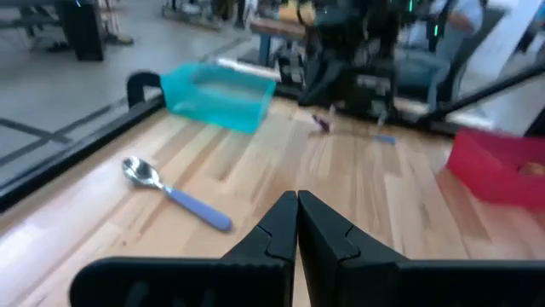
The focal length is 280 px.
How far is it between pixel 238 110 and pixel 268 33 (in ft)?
4.074

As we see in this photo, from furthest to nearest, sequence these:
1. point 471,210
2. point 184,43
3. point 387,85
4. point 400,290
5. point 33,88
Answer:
point 184,43, point 33,88, point 471,210, point 387,85, point 400,290

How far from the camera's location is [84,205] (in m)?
0.305

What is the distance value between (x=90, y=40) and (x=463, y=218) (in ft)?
11.535

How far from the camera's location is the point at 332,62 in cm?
39.0

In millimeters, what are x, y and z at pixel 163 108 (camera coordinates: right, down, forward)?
(-207, -89, 517)

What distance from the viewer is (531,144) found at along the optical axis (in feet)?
1.627

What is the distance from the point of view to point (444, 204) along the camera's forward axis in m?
0.406

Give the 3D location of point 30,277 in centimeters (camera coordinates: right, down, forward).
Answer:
(-20.9, 10.4, 23.4)

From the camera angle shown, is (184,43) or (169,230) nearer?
(169,230)

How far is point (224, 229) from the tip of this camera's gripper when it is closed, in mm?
214

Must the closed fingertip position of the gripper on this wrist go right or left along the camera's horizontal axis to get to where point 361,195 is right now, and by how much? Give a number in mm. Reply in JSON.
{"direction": "right", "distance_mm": 114}

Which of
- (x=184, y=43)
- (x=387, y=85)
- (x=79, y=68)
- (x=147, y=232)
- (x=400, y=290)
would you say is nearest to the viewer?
(x=400, y=290)

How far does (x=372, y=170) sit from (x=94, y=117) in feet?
7.070

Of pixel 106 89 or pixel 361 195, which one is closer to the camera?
pixel 361 195

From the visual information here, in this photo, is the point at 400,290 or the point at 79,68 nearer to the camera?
the point at 400,290

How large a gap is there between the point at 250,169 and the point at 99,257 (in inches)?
8.35

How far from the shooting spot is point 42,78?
7.851 feet

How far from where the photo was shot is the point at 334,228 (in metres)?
0.073

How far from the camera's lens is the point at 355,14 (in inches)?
14.51

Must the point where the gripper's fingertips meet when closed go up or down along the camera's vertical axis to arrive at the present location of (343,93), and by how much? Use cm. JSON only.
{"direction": "up", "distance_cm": 10.8}

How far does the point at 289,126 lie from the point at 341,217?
0.461 meters

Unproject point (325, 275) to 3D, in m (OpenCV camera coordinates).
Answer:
(0.013, 0.030, 0.070)

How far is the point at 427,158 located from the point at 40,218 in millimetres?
580

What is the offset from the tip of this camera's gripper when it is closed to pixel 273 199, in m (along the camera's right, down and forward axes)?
(-0.011, 0.037, 0.252)

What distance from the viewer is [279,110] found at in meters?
0.588

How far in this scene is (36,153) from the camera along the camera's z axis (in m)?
1.586
